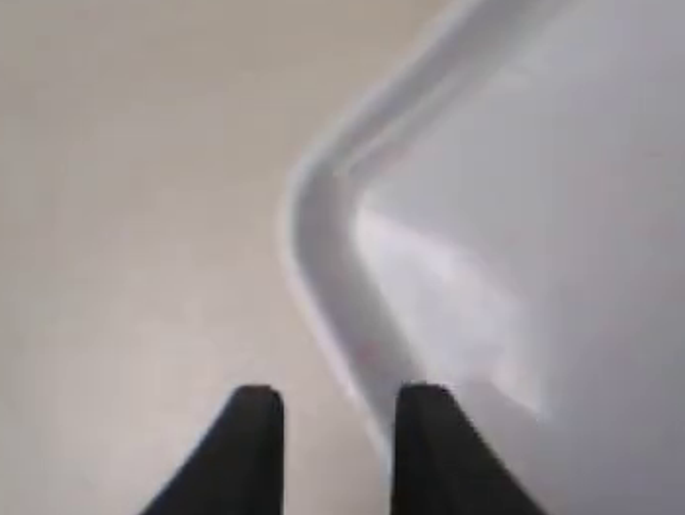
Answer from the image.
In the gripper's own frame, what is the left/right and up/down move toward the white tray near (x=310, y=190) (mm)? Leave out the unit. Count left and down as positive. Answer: (8, 25)
